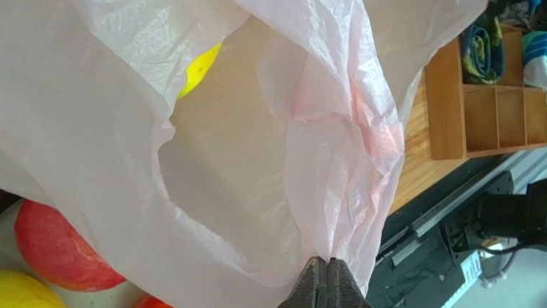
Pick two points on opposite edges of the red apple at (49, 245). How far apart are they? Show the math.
True size ≈ 6.0 cm
Opposite edges: (18, 213), (95, 291)
Size in pixels = √((95 − 18)² + (291 − 213)²) = 110 px
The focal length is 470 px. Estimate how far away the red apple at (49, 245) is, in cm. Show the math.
Distance = focal length × true size ÷ size in pixels = 470 × 6.0 ÷ 110 = 25.6 cm
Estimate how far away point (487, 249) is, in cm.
67.0
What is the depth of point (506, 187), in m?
0.729
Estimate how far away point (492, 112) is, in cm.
63.7
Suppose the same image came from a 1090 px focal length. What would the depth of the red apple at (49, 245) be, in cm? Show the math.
Distance = focal length × true size ÷ size in pixels = 1090 × 6.0 ÷ 110 = 59.5 cm
